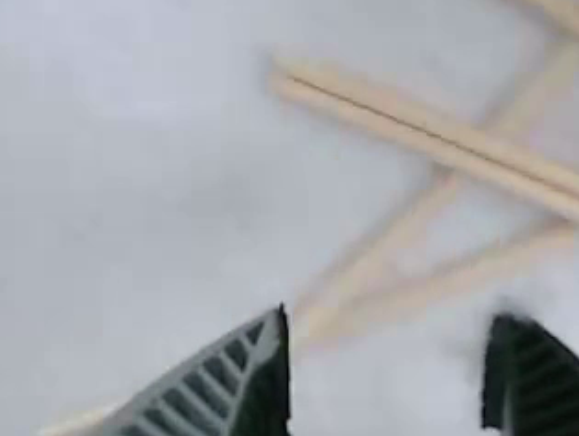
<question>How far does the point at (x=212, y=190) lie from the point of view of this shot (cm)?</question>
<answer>22.0 centimetres, roughly.</answer>
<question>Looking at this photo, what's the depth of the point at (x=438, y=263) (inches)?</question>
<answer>The point at (x=438, y=263) sits about 8.2 inches away.</answer>
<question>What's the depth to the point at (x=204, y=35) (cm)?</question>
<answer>Roughly 21.0 centimetres.</answer>
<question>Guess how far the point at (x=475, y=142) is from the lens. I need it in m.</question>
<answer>Roughly 0.199 metres.</answer>
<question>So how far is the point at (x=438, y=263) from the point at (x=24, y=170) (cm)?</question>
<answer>About 11.5 centimetres, straight-line.</answer>
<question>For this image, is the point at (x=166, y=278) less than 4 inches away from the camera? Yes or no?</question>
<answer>No</answer>
